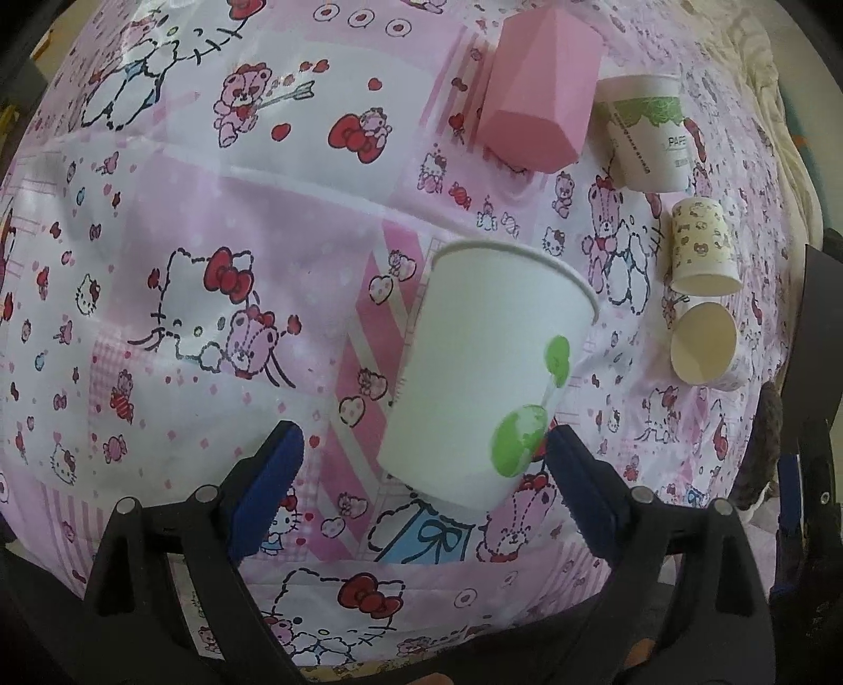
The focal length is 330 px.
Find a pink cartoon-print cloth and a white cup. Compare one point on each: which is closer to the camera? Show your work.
Pink cartoon-print cloth: at (235, 188), depth ~ 11.4 cm
White cup: at (493, 355), depth ~ 9.4 cm
Comparison: 9.4 < 11.4
Closer: white cup
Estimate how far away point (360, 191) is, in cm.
13.3
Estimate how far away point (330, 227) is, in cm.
13.2
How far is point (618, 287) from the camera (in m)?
0.19
